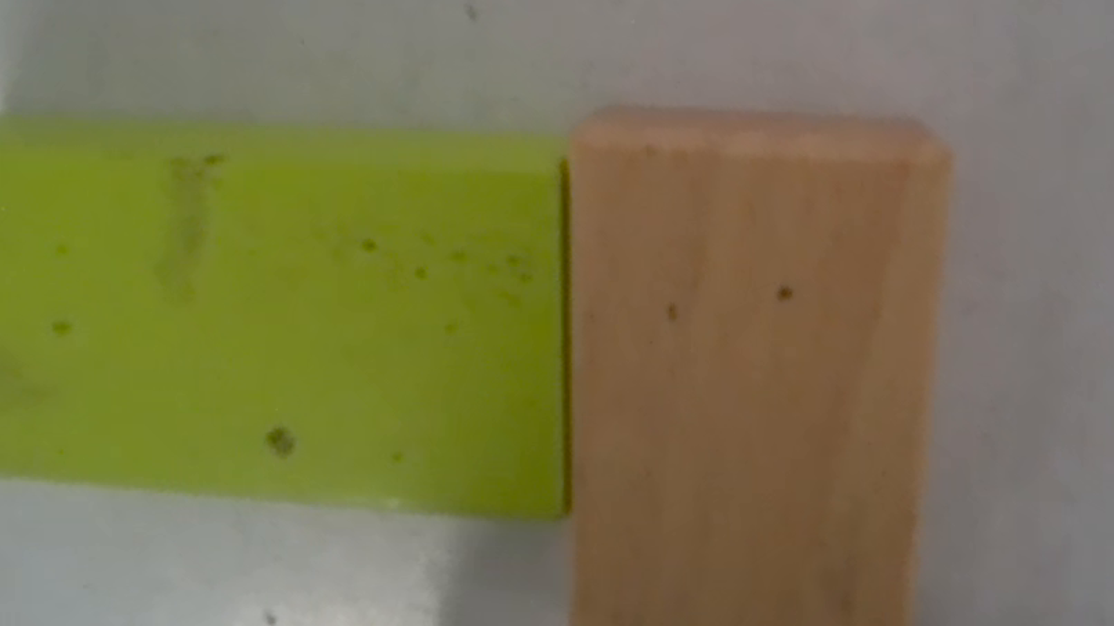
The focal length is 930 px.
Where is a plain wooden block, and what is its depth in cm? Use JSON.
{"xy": [747, 546], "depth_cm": 7.7}
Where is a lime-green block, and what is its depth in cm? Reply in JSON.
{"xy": [227, 315], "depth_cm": 7.8}
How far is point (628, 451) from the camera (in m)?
0.077
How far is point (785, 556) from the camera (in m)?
0.077
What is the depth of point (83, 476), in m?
0.083
